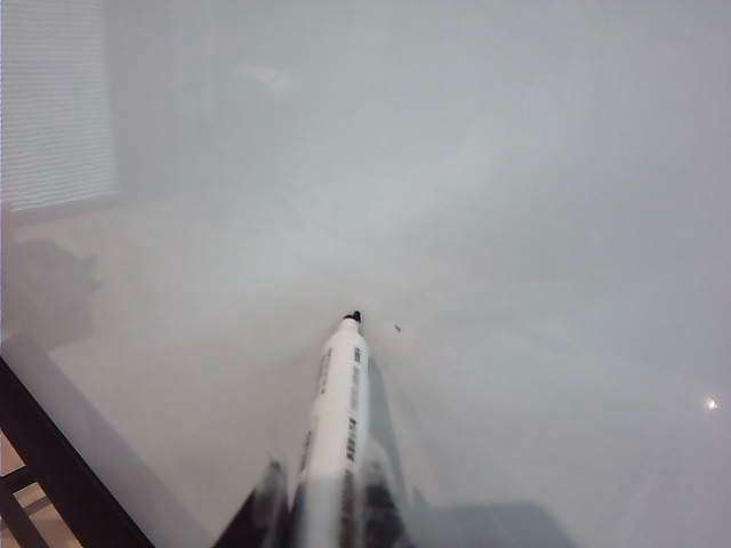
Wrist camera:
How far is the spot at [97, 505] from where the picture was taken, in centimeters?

It's roughly 43.8 centimeters from the lens.

